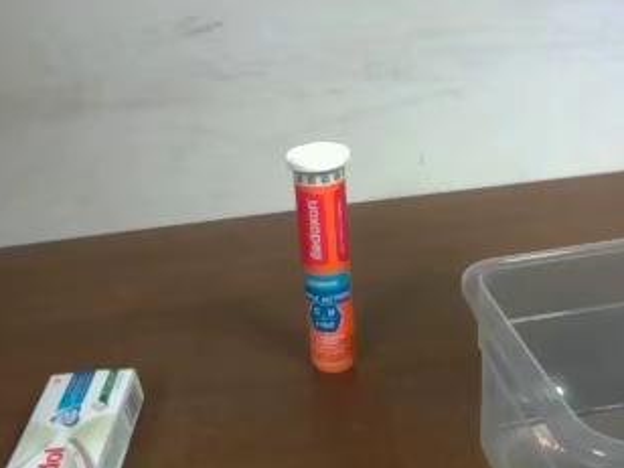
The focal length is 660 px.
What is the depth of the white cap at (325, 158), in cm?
34.6
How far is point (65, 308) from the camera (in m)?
0.508
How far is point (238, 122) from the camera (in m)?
0.579
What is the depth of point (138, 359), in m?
0.441
